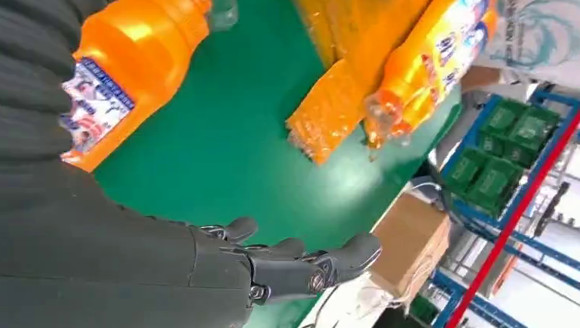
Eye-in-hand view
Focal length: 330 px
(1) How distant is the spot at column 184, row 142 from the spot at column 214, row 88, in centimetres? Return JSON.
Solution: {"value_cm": 6.5}
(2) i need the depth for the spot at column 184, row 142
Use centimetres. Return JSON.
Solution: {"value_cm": 35.3}
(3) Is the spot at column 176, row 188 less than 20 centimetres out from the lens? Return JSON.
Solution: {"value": false}
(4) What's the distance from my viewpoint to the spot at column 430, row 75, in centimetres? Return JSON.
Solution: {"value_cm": 51.4}
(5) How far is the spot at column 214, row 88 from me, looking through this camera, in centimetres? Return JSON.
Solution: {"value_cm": 35.1}
